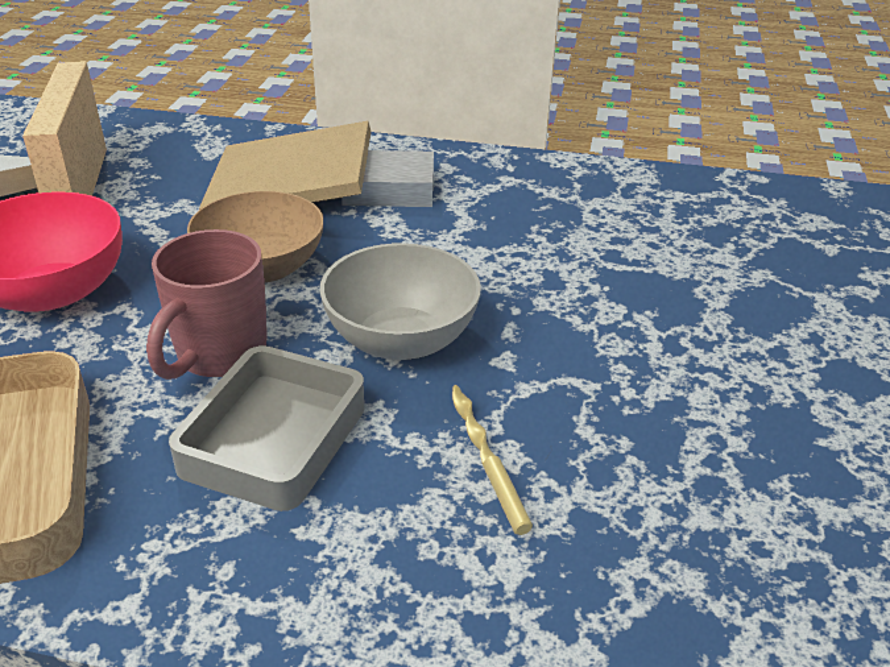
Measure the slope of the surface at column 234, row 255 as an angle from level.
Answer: Roughly 89°
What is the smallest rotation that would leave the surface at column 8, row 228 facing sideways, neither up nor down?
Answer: Roughly 23°
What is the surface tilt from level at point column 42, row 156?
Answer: Roughly 90°
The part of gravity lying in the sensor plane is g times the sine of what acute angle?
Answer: Roughly 53°
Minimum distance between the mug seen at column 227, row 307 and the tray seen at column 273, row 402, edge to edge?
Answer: Roughly 0.7 centimetres
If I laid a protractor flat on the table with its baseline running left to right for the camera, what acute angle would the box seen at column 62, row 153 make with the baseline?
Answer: Roughly 82°
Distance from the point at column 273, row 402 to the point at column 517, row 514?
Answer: Roughly 18.7 centimetres
